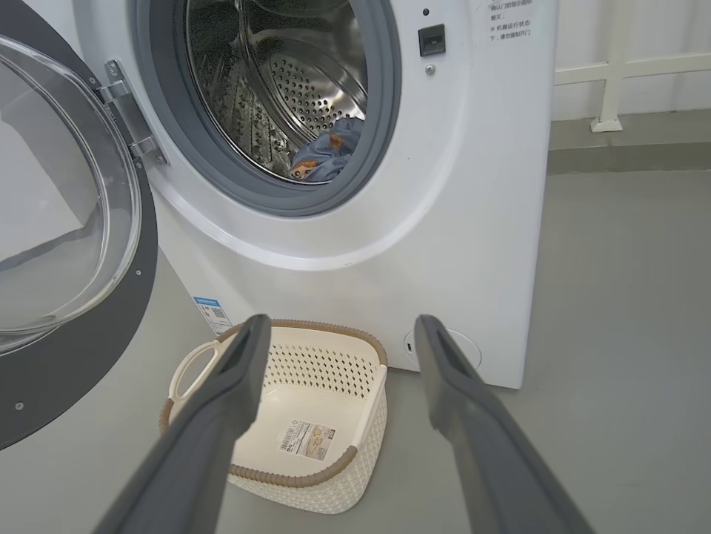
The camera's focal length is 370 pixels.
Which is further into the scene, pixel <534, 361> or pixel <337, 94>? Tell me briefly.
pixel <337, 94>
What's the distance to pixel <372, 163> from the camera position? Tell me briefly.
Estimated at 39.5 cm.
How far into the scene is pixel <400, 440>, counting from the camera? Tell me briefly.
50.0 cm.
